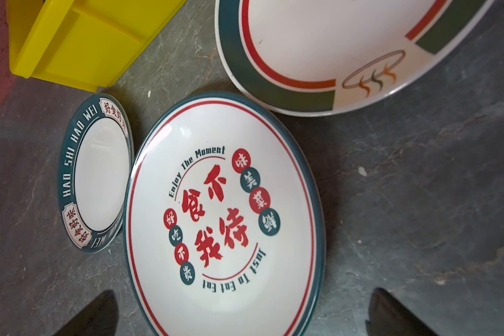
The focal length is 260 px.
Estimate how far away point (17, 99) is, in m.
0.56
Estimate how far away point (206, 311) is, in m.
0.21
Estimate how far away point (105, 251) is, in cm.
31.2
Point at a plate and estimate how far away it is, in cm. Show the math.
Location: (341, 15)
Endpoints: (215, 26), (473, 26)
Apparent size = 473 - 215 = 258 px
True size ~ 16.2 cm
Distance = focal length * true size / apparent size = 260 * 16.2 / 258 = 16.3 cm
